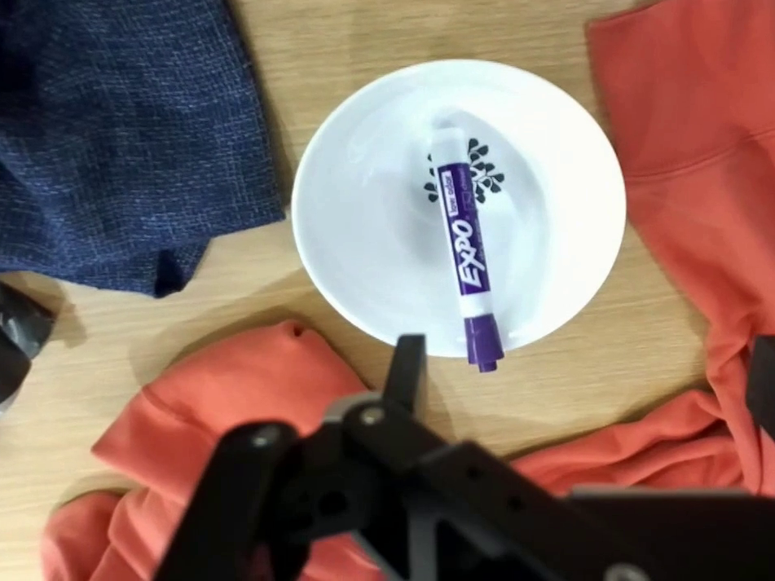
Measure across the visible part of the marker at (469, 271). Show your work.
Actual size ~ 12.3 cm
Edge pixels: (445, 127), (487, 371)
Apparent size = sqrt((487 - 445)**2 + (371 - 127)**2) = 248 px
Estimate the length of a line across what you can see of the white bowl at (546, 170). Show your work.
Actual size ~ 14.7 cm
Edge pixels: (292, 208), (624, 208)
Apparent size = 624 - 292 = 332 px
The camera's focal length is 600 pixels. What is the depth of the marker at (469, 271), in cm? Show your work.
Depth = focal length * actual size / apparent size = 600 * 12.3 / 248 = 29.8 cm
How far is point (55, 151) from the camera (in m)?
0.277
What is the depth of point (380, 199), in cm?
31.4
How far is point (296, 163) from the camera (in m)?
0.317
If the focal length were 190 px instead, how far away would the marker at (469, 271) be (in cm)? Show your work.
Depth = focal length * actual size / apparent size = 190 * 12.3 / 248 = 9.4 cm
